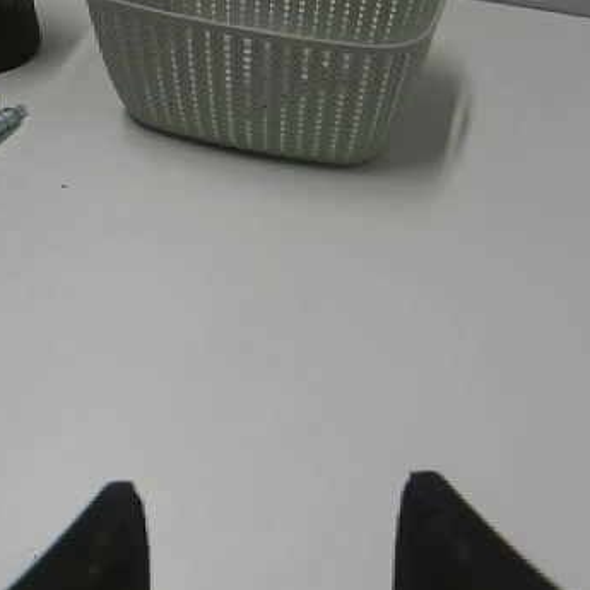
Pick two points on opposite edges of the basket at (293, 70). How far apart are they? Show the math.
Physical span ≈ 18.6 cm
Opposite edges: (110, 74), (416, 74)
Span in the image = 416 - 110 = 306 px
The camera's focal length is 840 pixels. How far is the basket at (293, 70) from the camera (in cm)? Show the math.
Distance from the camera = focal length · physical span / span in the image = 840 · 18.6 / 306 = 51.1 cm
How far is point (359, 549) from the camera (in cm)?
36.8
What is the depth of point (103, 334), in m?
0.437
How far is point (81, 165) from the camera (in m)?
0.522
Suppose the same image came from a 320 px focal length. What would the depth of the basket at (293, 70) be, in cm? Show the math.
Distance from the camera = focal length · physical span / span in the image = 320 · 18.6 / 306 = 19.5 cm
